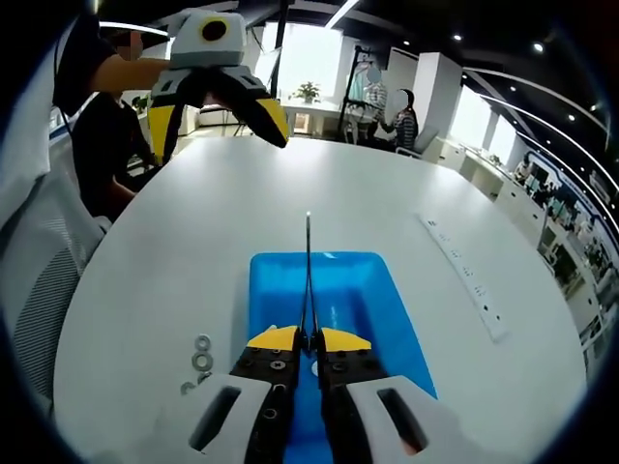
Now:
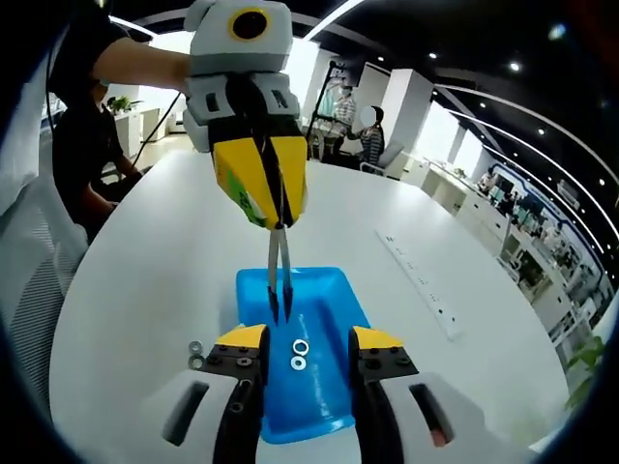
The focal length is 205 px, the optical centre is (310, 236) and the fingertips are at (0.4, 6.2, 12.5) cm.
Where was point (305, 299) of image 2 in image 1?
[337, 289]
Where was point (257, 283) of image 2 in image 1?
[275, 270]
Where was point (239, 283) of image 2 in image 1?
[254, 269]
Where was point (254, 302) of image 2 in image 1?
[271, 291]
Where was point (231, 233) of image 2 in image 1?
[262, 217]
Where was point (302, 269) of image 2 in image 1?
[336, 253]
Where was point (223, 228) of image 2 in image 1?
[254, 212]
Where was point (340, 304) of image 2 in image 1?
[379, 298]
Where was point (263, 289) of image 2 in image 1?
[281, 277]
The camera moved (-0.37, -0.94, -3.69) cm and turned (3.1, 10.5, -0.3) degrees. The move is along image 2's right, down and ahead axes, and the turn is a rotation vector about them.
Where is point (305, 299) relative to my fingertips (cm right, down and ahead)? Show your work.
In image 1: (337, 289)
Lens distortion: small
Corrected for the turn = (337, 289) rotated by (-3.1, -10.5, 0.3) degrees = (299, 301)
Disparity in x = 299 - 305 = -6 px, too small to triangulate
Depth by eye ≈ 24.7 cm
Right of the camera ≈ -0.7 cm
Down from the camera ≈ 7.8 cm
Offset = (right, down, depth) - fingertips = (-0.7, 7.8, 24.7) - (0.4, 6.2, 12.5) = (-1.1, 1.6, 12.2) cm
Between the fingers? no
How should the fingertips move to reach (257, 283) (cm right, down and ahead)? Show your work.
In image 1: (275, 270)
Lens distortion: too large to triangulate
Depth by eye ≈ 20.8 cm
Right of the camera ≈ -5.6 cm
Down from the camera ≈ 5.0 cm
Offset = (right, down, depth) - fingertips = (-5.6, 5.0, 20.8) - (0.4, 6.2, 12.5) = (-6.0, -1.2, 8.3) cm
Between the fingers? no
